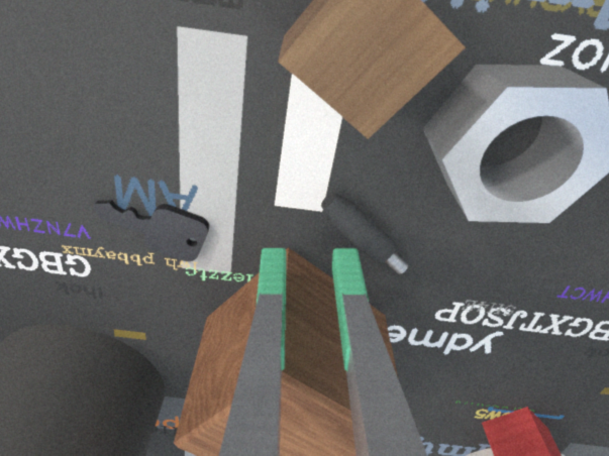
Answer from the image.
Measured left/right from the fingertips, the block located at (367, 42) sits 10 millimetres right.
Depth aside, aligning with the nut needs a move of 67 millimetres right and 30 millimetres up.
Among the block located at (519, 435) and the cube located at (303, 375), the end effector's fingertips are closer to the cube.
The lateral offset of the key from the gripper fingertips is 51 millimetres left.
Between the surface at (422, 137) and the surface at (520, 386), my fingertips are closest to the surface at (422, 137).
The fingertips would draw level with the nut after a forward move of 9 millimetres.
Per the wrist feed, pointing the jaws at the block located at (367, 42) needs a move up.
